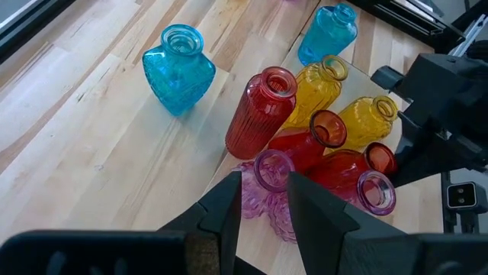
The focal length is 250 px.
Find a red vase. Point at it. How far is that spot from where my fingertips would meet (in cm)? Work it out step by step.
Where the fingertips would meet: at (268, 183), depth ≈ 11.0 cm
Red vase: at (267, 103), depth ≈ 23.5 cm
Forward = object depth - fingertip depth = 23.5 - 11.0 = 12.5 cm
Right of the fingertips ≈ 1.0 cm
Down from the fingertips ≈ -5.3 cm
Total distance = √(forward² + right² + down²) = √(12.5² + 1.0² + (-5.3)²) = 13.6 cm
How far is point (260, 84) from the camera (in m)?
0.233
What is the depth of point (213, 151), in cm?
36.4
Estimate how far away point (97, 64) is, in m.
0.365
